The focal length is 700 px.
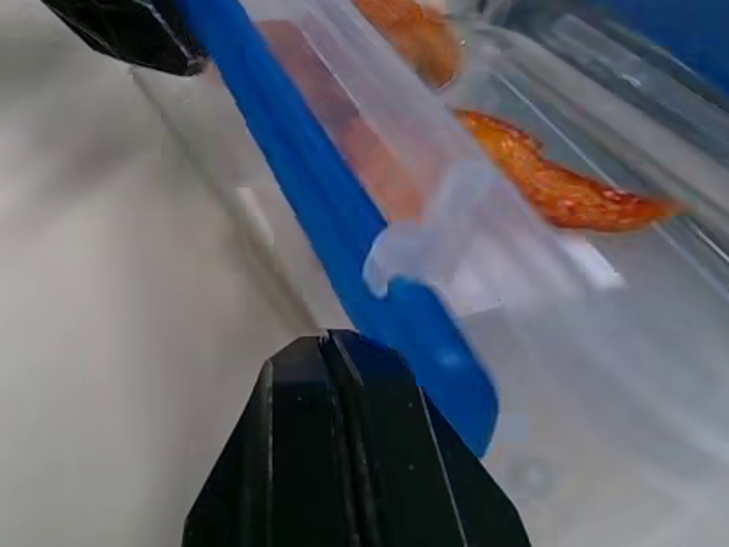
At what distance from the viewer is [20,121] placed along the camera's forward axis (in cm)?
24.1

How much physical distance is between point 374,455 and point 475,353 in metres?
0.040

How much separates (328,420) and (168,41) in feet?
0.419

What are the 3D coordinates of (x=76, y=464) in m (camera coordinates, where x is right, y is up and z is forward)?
(-0.066, -0.044, 0.152)

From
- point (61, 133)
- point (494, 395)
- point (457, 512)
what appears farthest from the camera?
point (61, 133)

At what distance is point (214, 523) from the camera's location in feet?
0.199

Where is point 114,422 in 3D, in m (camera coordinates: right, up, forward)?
(-0.060, -0.036, 0.162)

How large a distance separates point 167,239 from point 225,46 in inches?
3.12

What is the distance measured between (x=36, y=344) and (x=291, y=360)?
122mm

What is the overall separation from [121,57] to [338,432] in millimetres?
145

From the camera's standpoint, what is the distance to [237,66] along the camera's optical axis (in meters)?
0.147

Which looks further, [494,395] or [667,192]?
[667,192]

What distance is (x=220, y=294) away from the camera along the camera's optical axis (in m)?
0.199

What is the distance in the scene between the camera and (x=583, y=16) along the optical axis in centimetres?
29.3

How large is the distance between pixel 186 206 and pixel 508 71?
13.4 centimetres

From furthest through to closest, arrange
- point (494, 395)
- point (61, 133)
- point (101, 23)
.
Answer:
point (61, 133) → point (101, 23) → point (494, 395)

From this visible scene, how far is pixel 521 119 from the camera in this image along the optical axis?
274mm

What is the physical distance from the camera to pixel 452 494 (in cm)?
6.4

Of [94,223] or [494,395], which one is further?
[94,223]

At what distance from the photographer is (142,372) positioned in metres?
0.175

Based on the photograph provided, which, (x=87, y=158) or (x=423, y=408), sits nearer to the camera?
(x=423, y=408)

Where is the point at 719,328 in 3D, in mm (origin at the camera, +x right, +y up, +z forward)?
(102, -16, 211)

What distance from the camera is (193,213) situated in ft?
0.729
